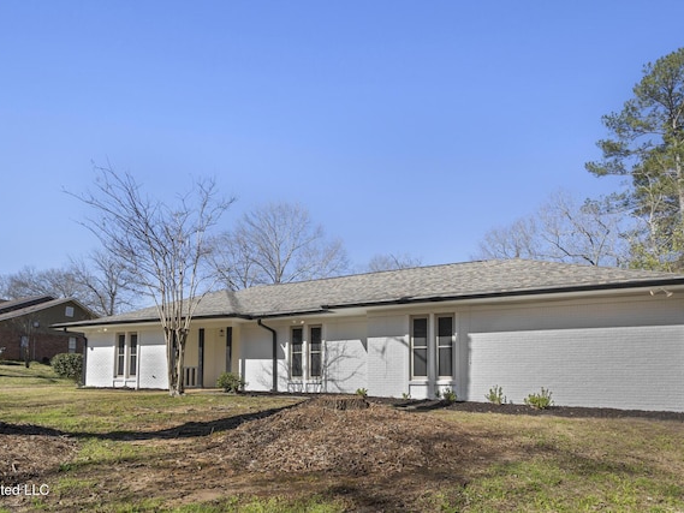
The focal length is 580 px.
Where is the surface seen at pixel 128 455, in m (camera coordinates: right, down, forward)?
(-2.49, 2.32, 6.71)

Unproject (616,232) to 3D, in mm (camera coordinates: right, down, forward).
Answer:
(13144, -1152, 28261)

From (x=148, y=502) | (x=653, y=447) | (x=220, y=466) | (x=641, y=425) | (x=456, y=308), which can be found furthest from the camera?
(x=456, y=308)

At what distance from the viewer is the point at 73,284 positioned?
5265 centimetres

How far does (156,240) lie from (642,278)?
1258 centimetres

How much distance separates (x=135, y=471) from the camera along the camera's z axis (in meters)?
5.93

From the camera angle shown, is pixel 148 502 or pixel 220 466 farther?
pixel 220 466

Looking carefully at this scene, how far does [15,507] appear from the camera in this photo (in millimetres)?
4695

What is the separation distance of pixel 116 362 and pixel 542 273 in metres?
16.3

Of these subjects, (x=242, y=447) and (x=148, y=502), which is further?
(x=242, y=447)

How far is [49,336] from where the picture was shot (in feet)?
133

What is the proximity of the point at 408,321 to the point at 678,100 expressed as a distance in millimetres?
18963

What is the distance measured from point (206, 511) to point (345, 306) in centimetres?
1112

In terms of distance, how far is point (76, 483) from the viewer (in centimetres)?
538

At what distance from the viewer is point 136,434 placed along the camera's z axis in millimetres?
8531

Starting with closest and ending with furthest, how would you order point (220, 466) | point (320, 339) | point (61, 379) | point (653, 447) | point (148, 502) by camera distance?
point (148, 502), point (220, 466), point (653, 447), point (320, 339), point (61, 379)

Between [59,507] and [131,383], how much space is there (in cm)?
1789

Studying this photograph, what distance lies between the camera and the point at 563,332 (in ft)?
43.1

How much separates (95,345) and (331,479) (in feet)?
66.5

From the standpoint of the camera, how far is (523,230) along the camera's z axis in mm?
34075

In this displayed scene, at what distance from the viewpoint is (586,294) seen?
499 inches

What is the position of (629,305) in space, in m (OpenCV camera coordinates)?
(6.08, 1.05, 12.49)

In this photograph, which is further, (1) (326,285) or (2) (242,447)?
(1) (326,285)
